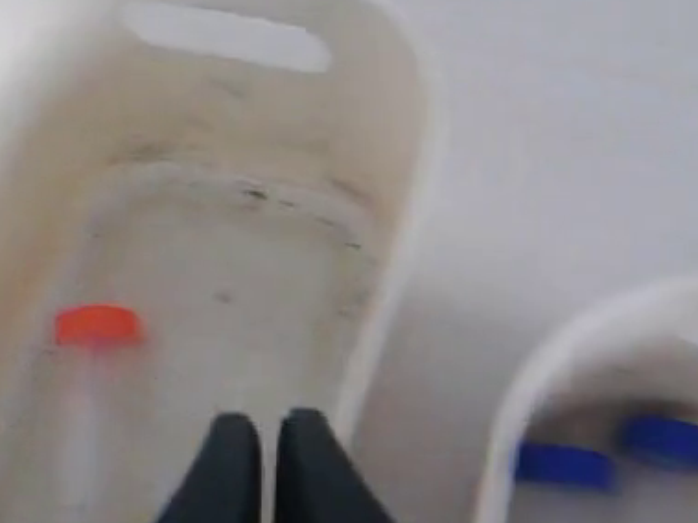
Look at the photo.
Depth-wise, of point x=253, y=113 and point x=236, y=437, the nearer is point x=236, y=437.
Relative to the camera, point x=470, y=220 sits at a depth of 39cm.
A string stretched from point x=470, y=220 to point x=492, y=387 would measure 7cm.
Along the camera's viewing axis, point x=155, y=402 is 36cm out.
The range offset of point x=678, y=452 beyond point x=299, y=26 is 6cm.
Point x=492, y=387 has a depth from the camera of 36cm.
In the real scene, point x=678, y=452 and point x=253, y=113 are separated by 20cm, point to point.
